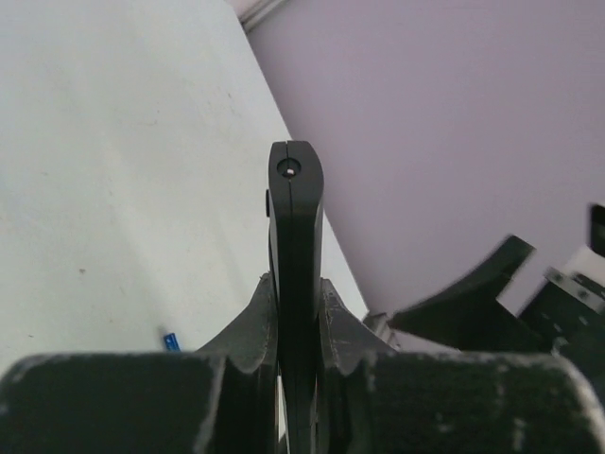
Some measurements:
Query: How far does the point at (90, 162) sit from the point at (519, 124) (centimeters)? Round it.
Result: 68cm
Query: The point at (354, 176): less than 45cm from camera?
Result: No
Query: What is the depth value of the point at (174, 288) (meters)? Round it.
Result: 0.37m
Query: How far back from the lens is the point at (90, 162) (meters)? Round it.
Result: 0.34m
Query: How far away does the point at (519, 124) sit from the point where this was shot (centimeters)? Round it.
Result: 66cm
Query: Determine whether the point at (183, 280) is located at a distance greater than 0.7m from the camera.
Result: No
